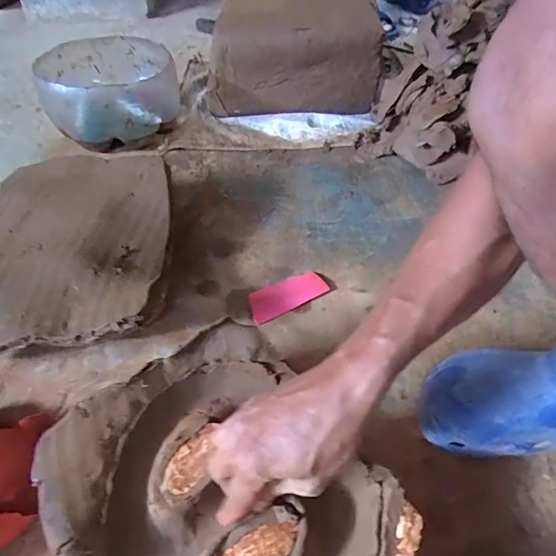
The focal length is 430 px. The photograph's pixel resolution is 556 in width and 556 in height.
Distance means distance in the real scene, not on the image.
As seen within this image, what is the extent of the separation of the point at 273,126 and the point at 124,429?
2.103ft

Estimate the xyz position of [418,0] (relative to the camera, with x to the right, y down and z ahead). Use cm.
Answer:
(42.4, -83.6, 128.9)

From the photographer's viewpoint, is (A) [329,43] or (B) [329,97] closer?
(A) [329,43]

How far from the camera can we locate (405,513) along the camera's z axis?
343 mm

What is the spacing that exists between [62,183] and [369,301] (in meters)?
0.453

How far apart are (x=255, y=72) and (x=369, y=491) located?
717 mm

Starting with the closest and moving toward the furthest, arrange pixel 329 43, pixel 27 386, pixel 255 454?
pixel 255 454, pixel 27 386, pixel 329 43

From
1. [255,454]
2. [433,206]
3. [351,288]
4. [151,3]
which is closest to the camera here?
[255,454]

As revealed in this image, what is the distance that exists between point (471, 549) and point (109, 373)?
0.409m

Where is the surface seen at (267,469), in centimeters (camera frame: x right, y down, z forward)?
(-0.7, 13.1, 29.4)

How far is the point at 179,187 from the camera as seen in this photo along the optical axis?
72.1 centimetres

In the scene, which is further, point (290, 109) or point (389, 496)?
point (290, 109)

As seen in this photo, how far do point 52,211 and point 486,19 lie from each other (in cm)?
66.0

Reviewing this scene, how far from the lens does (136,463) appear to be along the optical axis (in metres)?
0.380

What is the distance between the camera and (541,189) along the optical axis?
0.633 ft

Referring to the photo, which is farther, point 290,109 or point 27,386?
point 290,109

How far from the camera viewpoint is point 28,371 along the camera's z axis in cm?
49.7

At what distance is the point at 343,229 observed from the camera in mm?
666

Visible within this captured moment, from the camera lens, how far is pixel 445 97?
0.691 m

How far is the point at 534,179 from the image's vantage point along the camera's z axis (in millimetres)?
189

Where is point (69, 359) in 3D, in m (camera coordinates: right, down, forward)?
(-0.245, 0.096, 0.504)

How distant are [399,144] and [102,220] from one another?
52.1 cm

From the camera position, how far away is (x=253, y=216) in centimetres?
69.0
